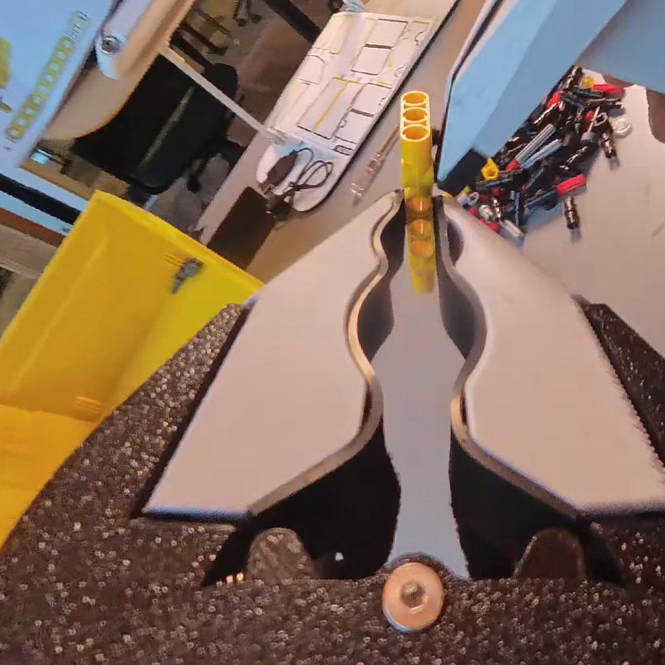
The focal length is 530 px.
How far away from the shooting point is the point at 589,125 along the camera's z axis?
0.225 m

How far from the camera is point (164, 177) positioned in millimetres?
2063

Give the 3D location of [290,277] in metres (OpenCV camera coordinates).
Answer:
(-0.007, -0.012, 0.106)

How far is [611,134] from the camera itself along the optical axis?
0.217 meters

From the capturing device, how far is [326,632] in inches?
2.16

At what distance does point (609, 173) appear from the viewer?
0.213 m

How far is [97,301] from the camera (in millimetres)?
550

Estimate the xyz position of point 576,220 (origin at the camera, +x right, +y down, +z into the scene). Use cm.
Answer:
(10.8, -5.0, 21.5)

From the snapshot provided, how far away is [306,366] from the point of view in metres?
0.087

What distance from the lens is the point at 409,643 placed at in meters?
0.053

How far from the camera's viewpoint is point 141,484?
75 mm
